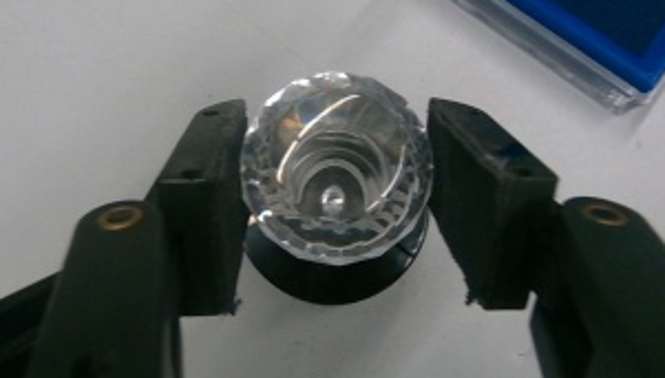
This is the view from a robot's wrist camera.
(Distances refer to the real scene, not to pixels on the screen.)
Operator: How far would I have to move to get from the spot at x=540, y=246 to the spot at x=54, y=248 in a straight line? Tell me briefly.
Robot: About 14.0 centimetres apart.
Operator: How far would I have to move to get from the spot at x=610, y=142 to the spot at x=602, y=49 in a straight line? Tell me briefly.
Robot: About 3.1 centimetres apart.
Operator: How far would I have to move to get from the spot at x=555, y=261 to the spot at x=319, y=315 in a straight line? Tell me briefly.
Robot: About 8.6 centimetres apart.
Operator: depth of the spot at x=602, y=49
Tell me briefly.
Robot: Maybe 15.0 centimetres.
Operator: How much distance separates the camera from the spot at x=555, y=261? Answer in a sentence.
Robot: I'd say 7.8 centimetres.
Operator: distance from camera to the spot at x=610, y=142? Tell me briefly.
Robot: 16.2 centimetres from the camera.
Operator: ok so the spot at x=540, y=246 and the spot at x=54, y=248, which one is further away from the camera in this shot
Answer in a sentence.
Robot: The spot at x=54, y=248 is further.
